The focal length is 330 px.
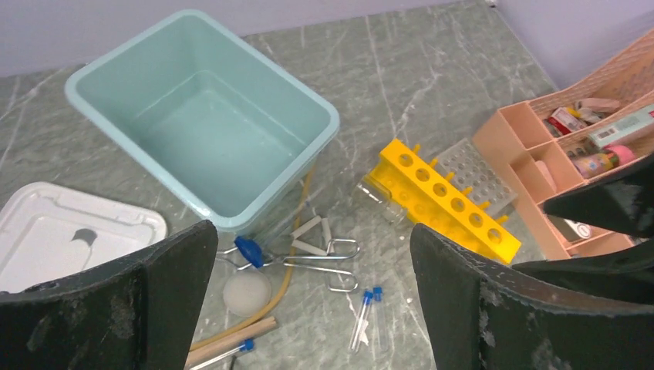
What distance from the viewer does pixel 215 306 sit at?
45.2 cm

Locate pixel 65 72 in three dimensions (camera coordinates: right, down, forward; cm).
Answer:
(-45.3, -20.0, 57.2)

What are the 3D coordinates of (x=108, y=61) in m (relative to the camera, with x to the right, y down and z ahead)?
(-0.278, -0.161, 0.421)

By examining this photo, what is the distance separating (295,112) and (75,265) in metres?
0.37

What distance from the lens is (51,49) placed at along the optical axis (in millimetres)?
547

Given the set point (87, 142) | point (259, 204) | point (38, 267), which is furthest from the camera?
point (87, 142)

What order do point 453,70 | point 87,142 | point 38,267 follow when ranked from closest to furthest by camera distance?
1. point 38,267
2. point 87,142
3. point 453,70

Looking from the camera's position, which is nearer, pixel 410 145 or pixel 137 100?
pixel 137 100

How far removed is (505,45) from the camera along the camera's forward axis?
75.7 centimetres

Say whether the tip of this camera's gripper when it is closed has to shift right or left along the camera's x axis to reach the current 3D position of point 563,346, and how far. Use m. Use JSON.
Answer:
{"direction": "right", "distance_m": 0.046}

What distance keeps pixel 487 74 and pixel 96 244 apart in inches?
30.74

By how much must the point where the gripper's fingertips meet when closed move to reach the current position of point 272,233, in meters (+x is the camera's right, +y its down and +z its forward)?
(-0.072, 0.049, 0.336)

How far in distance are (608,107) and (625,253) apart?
633 millimetres

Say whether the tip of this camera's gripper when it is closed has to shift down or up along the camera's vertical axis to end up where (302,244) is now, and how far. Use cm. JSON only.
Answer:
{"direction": "down", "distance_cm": 6.7}

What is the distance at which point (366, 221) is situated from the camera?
53.3cm

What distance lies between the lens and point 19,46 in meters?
0.53

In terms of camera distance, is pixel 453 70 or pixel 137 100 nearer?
pixel 137 100

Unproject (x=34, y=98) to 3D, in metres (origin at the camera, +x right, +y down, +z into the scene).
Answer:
(-0.483, -0.147, 0.544)

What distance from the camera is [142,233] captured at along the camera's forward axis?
0.47 metres

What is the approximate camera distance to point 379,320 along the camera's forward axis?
47.3 cm

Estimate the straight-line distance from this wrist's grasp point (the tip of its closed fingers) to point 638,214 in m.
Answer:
0.28

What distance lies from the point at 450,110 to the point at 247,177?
0.41 meters

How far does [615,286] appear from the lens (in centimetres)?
20.2

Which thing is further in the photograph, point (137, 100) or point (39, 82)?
point (39, 82)

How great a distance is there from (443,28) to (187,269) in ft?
2.65

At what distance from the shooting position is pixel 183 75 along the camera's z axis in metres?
0.54

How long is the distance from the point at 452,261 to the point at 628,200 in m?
0.26
